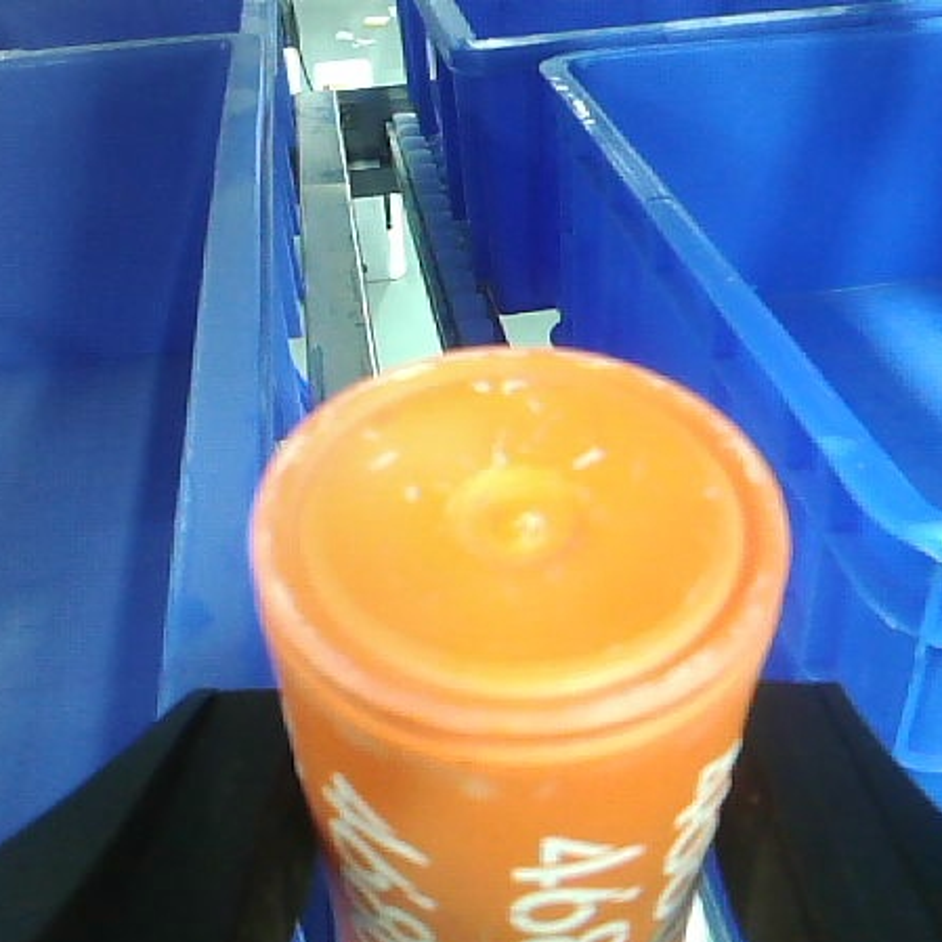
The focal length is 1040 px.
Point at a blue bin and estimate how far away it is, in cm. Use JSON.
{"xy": [911, 252], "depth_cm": 62.9}
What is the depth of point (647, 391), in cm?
9.9
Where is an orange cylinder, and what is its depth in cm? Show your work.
Location: (519, 550)
Opposite edges: (280, 677), (756, 677)
Apparent size = 756 - 280 = 476 px
Actual size: about 3.9 cm
Depth = focal length * actual size / apparent size = 1040 * 3.9 / 476 = 8.5 cm
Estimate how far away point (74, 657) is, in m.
0.414
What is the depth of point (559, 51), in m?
0.553
